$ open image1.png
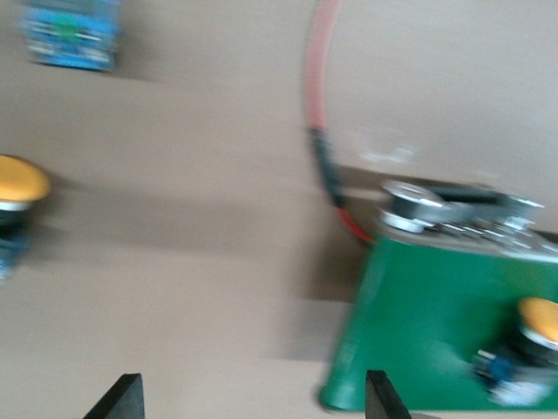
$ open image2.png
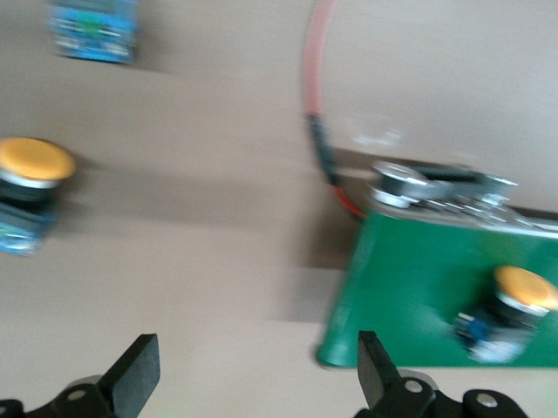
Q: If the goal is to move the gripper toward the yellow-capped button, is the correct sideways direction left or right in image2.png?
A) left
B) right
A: A)
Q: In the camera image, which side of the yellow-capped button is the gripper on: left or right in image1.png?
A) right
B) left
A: A)
